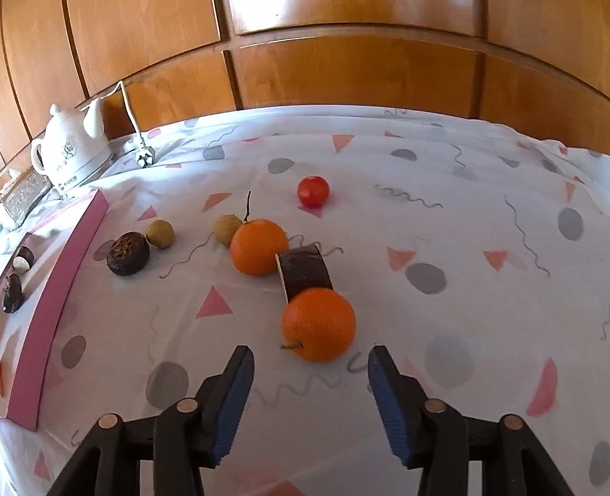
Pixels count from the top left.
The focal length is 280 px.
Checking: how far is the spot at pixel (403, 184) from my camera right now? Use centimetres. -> 26.3 cm
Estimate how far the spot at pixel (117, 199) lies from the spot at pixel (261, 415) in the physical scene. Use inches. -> 13.5 in
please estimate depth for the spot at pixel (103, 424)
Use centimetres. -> 5.2 cm
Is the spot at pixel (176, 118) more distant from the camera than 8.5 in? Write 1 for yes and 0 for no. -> 1
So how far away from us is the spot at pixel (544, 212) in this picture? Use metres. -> 0.182 m
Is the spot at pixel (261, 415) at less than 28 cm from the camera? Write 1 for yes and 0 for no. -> 1
